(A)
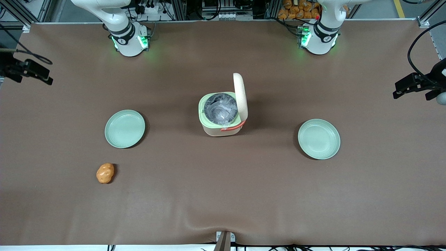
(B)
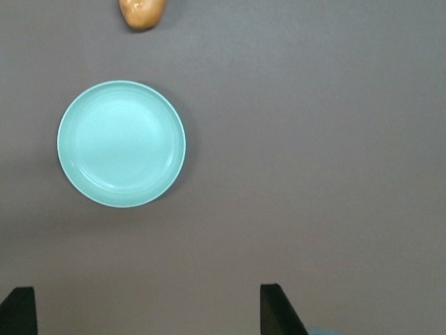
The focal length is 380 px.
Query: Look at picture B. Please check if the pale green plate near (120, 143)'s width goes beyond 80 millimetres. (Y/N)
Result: Y
